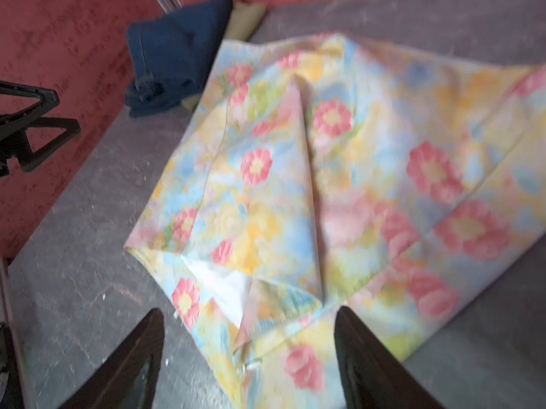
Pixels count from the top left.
[request] Which side of the fingers is the floral skirt at [369, 172] on, and how far over? I need it in millimetres. Return JSON. Use signs: + is right.
[reply] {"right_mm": 122}
[request] If the gripper moves 70 millimeters in the direction it points, is it still short of the floral skirt at [369, 172], or not? Return JSON.
[reply] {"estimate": true}
